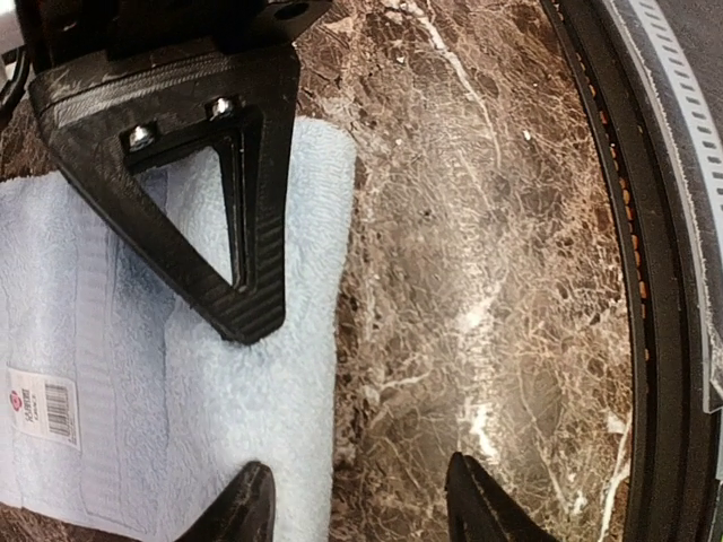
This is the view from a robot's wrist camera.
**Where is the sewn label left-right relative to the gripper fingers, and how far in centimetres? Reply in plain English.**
For the fingers to line up with the sewn label, the hand should shift 13.4 cm to the left.

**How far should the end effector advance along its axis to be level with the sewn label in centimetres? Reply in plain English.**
The remaining forward travel before the fingers are even with the sewn label is 2.6 cm.

